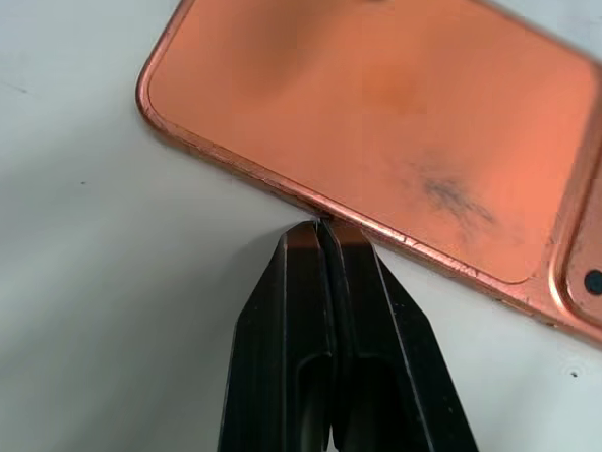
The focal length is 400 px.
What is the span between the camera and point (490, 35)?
11.9cm

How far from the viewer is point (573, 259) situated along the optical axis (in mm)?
109

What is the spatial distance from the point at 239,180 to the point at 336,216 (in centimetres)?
2.5

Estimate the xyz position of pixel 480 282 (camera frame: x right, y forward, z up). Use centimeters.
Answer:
(4.5, 10.1, -1.4)

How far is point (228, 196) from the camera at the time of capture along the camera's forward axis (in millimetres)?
97

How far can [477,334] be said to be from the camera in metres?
0.101

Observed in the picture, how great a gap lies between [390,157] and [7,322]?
98 mm

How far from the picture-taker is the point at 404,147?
10.4 cm

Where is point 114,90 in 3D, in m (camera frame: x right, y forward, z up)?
(-0.047, 0.099, 0.034)

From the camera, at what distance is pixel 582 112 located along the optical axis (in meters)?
0.119

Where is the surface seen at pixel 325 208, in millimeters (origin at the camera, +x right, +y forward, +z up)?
(6, 97, 4)

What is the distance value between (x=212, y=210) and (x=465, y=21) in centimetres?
9.1

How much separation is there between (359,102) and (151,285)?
7.0 centimetres

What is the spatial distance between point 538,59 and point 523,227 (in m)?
0.054

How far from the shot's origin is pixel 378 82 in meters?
0.106

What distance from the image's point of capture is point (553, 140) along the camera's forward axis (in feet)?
0.374

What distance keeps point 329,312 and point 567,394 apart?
0.087 m

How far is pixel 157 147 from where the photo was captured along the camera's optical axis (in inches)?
3.77
